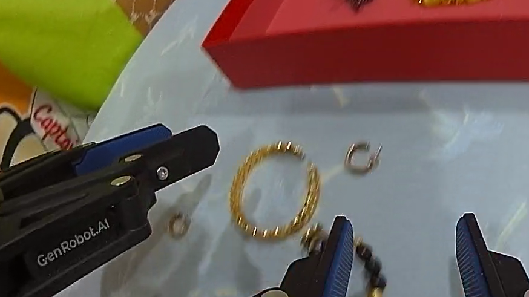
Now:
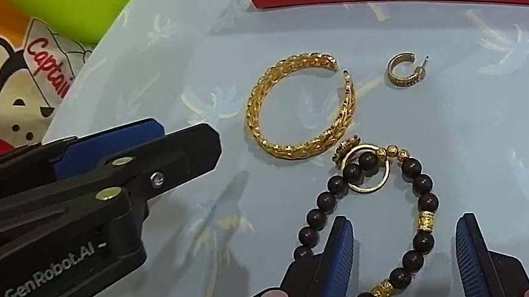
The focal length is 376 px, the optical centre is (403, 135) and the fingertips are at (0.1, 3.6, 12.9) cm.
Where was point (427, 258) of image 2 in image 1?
out of view
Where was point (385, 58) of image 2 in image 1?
[345, 147]
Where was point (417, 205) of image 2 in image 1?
[369, 283]
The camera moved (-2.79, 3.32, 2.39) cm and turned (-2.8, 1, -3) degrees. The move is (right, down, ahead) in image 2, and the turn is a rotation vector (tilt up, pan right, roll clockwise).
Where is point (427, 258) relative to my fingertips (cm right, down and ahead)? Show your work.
Match in image 1: out of view, so can't triangulate
Depth by eye ≈ 13.7 cm
Right of the camera ≈ 0.9 cm
Down from the camera ≈ 4.7 cm
From the fingertips = (right, down, depth) − fingertips = (0.9, 4.7, 13.7) − (0.1, 3.6, 12.9) = (0.8, 1.1, 0.8) cm
Between the fingers? maybe
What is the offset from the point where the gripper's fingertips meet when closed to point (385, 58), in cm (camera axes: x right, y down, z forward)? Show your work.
Match in image 1: (345, 147)
Lens distortion: small
With the camera's turn undone = (345, 147) rotated by (2.8, -1, 3) degrees = (338, 125)
Disparity in y = 125 − 58 = 67 px
Pixels from centre = 125 − 135 = -10 px
Depth = (focal length × move down − pixels from centre × move ahead) ÷ disparity = (376 × 3.32 − (-10) × 2.39) ÷ 67 = (1248.32 − (-23.9)) ÷ 67 = 1272.22 ÷ 67 = 19.0 cm
Right of the camera = (x − centre x) × depth ÷ focal length = (385 − 403) × 19.0 ÷ 376 = -0.9 cm
Down from the camera = (y − centre y) × depth ÷ focal length = (58 − 135) × 19.0 ÷ 376 = -3.9 cm
From the fingertips = (right, down, depth) − fingertips = (-0.9, -3.9, 19.0) − (0.1, 3.6, 12.9) = (-1.0, -7.5, 6.1) cm
Between the fingers? no
